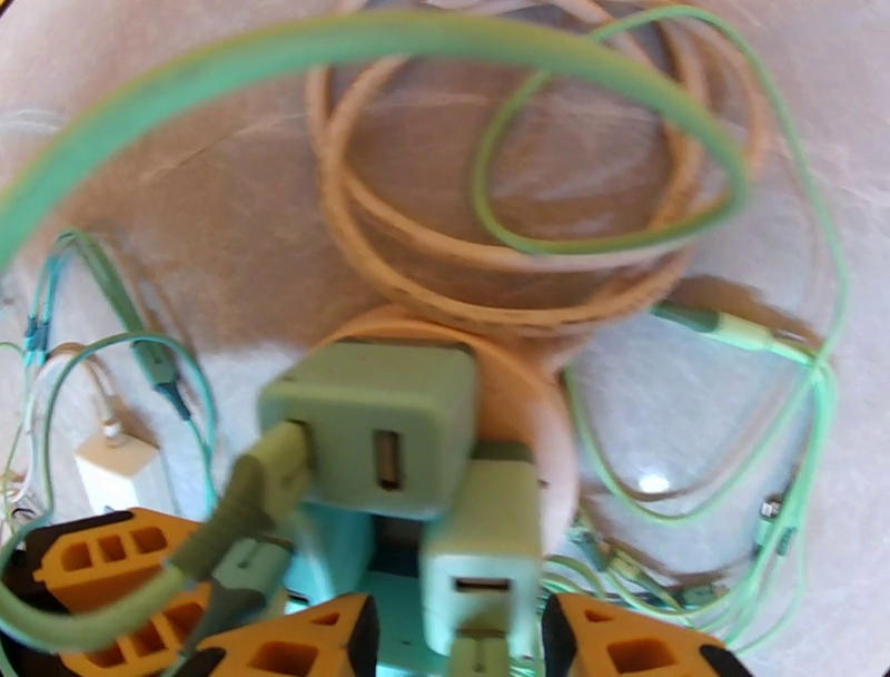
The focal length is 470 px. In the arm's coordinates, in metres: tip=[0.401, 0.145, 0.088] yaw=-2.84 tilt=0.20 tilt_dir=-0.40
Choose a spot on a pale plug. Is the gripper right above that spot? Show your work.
Pale plug: at (480, 545)
Spot straight below the gripper: (472, 597)
Gap right in the picture ~ 0.001 m
Gap up in the picture ~ 0.013 m
Picture right, in the arm's axes = (cos(yaw), sin(yaw)) = (cos(-2.84), sin(-2.84)) = (-0.955, -0.297)
Picture up, in the arm's axes = (-sin(yaw), cos(yaw)) = (0.297, -0.955)
Move = gap right * picture right + gap up * picture up = 0.001 * (-0.955, -0.297) + 0.013 * (0.297, -0.955) = (0.003, -0.013) m
Target = tip + move = (0.401, 0.145) + (0.003, -0.013) = (0.404, 0.132) m
Distance to move = sqrt(0.003**2 + (-0.013)**2) = 0.013 m
Lined up (within 0.02 m)? 0.013 < 0.02, so yes
